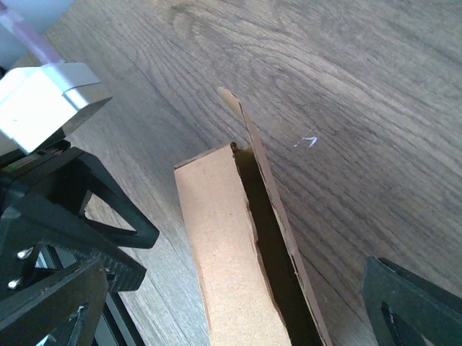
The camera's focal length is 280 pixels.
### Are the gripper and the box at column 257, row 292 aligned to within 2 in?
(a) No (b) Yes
a

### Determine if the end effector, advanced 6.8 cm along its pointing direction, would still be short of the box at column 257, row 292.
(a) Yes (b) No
b

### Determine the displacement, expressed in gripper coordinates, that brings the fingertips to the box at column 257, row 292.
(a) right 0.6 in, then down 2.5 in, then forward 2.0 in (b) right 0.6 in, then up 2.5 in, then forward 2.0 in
a

